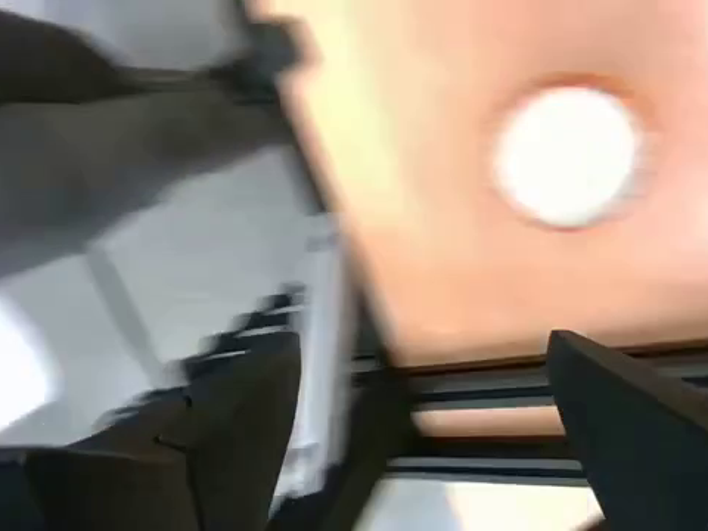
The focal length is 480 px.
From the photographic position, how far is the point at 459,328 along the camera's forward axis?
28.0 centimetres

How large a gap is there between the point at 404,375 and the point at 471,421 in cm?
4.9

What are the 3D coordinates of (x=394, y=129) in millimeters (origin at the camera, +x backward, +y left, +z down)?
(-249, -22, -72)

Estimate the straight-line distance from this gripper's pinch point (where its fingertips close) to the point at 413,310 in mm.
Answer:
183

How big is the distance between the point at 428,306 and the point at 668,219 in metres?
0.132

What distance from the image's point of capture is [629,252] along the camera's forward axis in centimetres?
21.7

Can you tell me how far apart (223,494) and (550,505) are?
0.922 feet

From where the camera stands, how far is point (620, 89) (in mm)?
194

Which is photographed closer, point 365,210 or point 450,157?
point 450,157

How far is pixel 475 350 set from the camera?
28.0 cm

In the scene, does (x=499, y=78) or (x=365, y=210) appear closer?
(x=499, y=78)

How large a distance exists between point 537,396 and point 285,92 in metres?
0.220

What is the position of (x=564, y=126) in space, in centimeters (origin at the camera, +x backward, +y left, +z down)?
(-20.2, -9.1, -6.1)

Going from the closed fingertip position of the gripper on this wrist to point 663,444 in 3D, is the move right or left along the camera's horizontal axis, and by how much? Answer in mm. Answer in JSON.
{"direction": "right", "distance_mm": 29}

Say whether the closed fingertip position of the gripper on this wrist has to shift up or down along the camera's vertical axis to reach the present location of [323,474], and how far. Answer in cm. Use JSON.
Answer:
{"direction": "down", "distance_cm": 8.6}

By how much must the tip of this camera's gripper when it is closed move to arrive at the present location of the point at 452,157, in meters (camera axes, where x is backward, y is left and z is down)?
(-0.132, -0.034, -0.074)

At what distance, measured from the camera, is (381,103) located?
24.7cm

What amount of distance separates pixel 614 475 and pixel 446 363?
218 mm

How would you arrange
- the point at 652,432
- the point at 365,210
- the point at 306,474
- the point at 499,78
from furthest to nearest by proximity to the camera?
1. the point at 365,210
2. the point at 306,474
3. the point at 499,78
4. the point at 652,432

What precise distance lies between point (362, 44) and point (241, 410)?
8.43 inches

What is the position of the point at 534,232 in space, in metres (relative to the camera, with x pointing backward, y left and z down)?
(-0.235, -0.091, -0.017)

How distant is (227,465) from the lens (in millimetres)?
69

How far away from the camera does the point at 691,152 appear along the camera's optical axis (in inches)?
7.47

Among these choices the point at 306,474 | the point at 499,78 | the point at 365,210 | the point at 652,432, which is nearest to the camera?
the point at 652,432

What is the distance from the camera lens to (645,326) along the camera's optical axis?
22.7 centimetres

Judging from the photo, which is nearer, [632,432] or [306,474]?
[632,432]

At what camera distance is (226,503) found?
0.228ft
